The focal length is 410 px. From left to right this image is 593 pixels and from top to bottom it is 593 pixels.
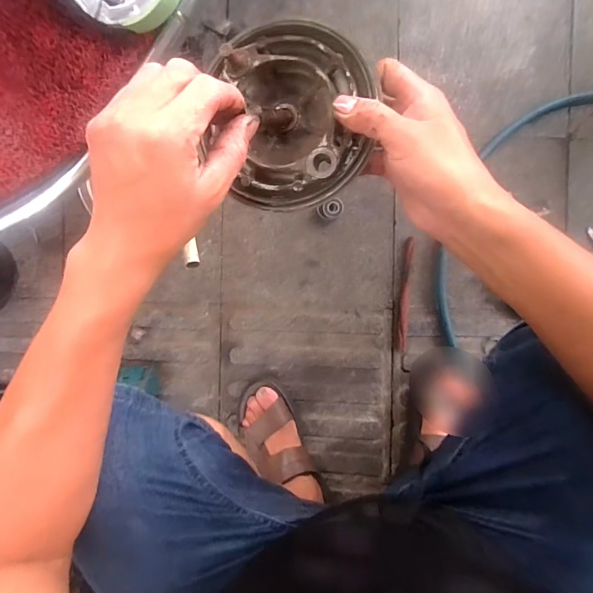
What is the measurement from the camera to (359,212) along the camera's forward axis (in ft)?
2.236

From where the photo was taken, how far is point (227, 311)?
2.380 ft

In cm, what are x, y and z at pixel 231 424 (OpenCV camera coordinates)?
(-11.3, 21.5, 73.1)

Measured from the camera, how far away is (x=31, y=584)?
0.272 m

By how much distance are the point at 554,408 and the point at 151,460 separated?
1.137 feet

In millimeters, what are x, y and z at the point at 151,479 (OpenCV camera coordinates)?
(-119, 147, 350)

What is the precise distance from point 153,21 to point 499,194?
357mm

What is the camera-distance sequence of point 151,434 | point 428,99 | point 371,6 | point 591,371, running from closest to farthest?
point 428,99 → point 591,371 → point 151,434 → point 371,6

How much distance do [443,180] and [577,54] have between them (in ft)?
2.156

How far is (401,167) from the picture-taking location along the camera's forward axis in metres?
0.265

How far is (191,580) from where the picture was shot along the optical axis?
37.3cm

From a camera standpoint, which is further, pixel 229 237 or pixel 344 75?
pixel 229 237

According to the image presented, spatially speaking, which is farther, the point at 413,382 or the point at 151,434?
the point at 413,382

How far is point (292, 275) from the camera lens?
27.96 inches

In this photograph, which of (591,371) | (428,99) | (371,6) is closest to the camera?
(428,99)

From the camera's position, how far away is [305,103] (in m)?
0.308

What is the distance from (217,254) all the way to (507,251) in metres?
0.528

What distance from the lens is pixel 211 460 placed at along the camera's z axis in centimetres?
39.6

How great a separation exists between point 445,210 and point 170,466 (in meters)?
0.304

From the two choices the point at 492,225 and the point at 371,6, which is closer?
the point at 492,225

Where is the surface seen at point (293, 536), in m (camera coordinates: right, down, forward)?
(-0.003, 0.205, 0.378)

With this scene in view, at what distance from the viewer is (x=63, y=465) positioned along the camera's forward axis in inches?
11.16

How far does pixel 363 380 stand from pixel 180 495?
406 millimetres
